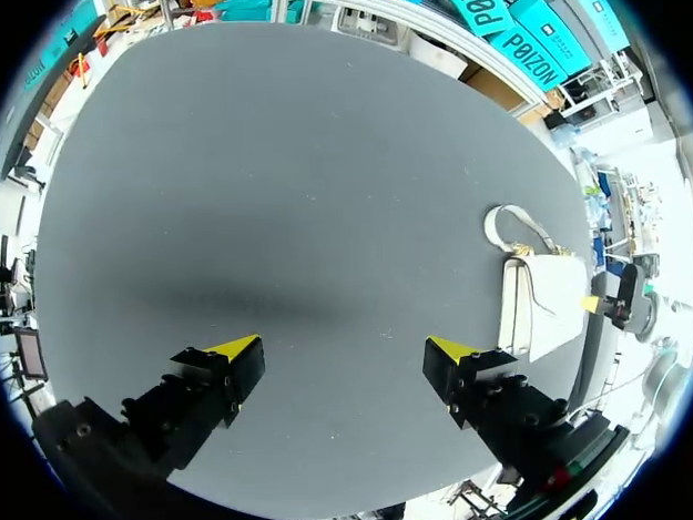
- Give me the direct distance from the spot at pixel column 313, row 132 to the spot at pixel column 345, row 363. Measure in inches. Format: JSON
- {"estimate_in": 8.6}
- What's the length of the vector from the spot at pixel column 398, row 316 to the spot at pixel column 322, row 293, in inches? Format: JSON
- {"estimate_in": 3.0}
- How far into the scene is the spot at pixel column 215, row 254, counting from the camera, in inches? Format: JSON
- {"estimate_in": 6.8}
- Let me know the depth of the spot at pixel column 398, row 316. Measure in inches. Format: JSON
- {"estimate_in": 8.3}
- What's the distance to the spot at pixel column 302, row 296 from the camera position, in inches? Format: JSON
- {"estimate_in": 7.5}
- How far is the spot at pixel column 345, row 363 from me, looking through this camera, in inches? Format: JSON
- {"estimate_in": 7.7}
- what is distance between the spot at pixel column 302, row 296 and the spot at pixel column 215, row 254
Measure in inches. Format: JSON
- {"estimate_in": 3.2}
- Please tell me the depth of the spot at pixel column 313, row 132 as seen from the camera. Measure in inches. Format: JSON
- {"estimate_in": 7.9}
